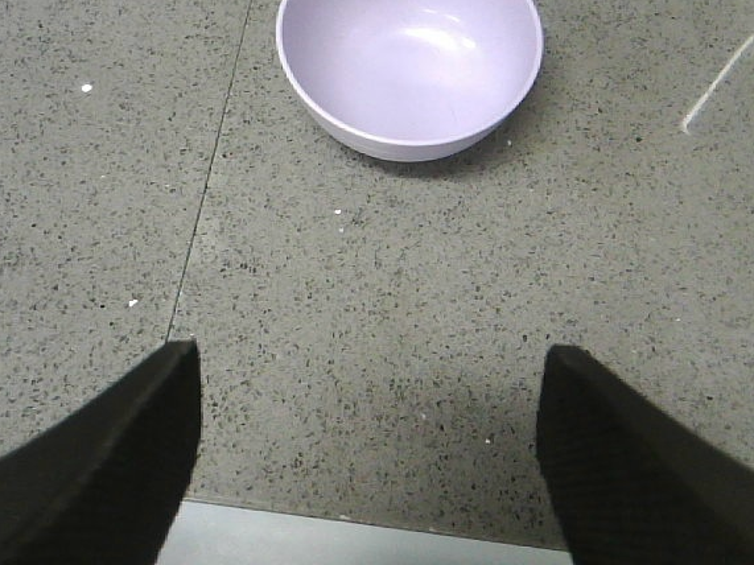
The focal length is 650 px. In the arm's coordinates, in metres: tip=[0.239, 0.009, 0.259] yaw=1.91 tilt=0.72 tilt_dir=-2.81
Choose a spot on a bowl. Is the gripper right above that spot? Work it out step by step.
Bowl: at (410, 37)
Where the gripper would land: (361, 436)
Gap right in the picture ≈ 0.023 m
Gap up in the picture ≈ 0.221 m
Picture right, in the arm's axes = (cos(yaw), sin(yaw)) = (cos(1.91), sin(1.91)) = (-0.333, 0.943)
Picture up, in the arm's axes = (-sin(yaw), cos(yaw)) = (-0.943, -0.333)
Move = gap right × picture right + gap up × picture up = 0.023 × (-0.333, 0.943) + 0.221 × (-0.943, -0.333) = (-0.216, -0.052) m
Goal = tip + move = (0.239, 0.009) + (-0.216, -0.052) = (0.023, -0.043) m
Length of the move = √((-0.216)² + (-0.052)²) = 0.222 m
Lined up (within 0.02 m)? 0.222 ≥ 0.02, so no
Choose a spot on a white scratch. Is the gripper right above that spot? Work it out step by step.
White scratch: at (738, 53)
Where the gripper would land: (361, 436)
Gap right in the picture ≈ 0.227 m
Gap up in the picture ≈ 0.231 m
Picture right, in the arm's axes = (cos(yaw), sin(yaw)) = (cos(1.91), sin(1.91)) = (-0.333, 0.943)
Picture up, in the arm's axes = (-sin(yaw), cos(yaw)) = (-0.943, -0.333)
Move = gap right × picture right + gap up × picture up = 0.227 × (-0.333, 0.943) + 0.231 × (-0.943, -0.333) = (-0.293, 0.137) m
Goal = tip + move = (0.239, 0.009) + (-0.293, 0.137) = (-0.054, 0.146) m
Length of the move = √((-0.293)² + 0.137²) = 0.323 m
Lined up (within 0.02 m)? 0.323 ≥ 0.02, so no
